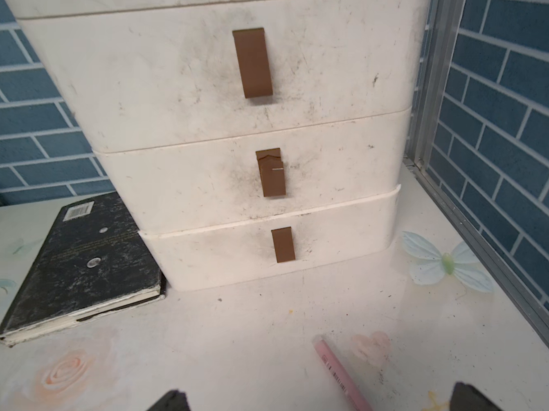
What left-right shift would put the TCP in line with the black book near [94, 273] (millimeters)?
left by 253 mm
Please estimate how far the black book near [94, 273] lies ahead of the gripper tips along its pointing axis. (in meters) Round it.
about 0.20 m
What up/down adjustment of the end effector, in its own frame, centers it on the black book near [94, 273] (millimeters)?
down by 85 mm
